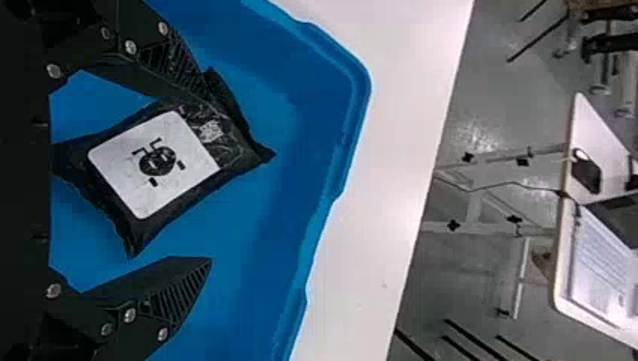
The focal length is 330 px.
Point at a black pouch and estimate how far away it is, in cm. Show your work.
Position in the image: (145, 167)
Opposite edges: (92, 202), (234, 101)
Size in the image = √((234 − 92)² + (202 − 101)²) = 174 px
Physical size ≈ 12.4 cm
Distance = focal length × physical size ÷ size in the image = 330 × 12.4 ÷ 174 = 23.5 cm
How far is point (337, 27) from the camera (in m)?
0.37
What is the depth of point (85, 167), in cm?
20.6
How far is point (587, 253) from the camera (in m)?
0.83
